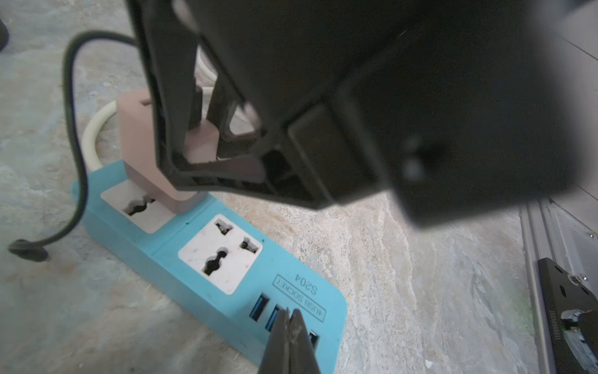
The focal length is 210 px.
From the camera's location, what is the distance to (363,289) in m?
0.167

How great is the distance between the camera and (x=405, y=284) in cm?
18.6

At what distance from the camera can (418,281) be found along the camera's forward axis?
0.194m

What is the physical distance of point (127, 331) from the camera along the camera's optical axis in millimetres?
100

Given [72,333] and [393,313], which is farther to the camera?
[393,313]

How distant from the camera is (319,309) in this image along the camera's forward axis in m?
0.120

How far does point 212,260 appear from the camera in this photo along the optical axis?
11.2 cm

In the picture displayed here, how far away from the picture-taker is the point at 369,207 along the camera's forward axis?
0.224 metres

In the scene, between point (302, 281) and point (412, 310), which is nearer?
point (302, 281)

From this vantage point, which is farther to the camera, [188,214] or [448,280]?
[448,280]

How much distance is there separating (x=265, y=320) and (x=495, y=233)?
1.119ft

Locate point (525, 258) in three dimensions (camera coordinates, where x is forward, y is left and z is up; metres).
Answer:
(0.290, -0.299, -0.088)

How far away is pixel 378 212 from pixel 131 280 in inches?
8.21

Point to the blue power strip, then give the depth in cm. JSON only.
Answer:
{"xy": [284, 257], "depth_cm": 13.0}

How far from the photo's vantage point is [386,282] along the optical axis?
18.0 centimetres

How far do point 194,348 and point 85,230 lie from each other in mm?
88

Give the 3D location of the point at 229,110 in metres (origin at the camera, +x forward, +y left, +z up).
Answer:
(0.098, 0.032, 0.033)

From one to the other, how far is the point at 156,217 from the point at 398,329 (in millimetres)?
181
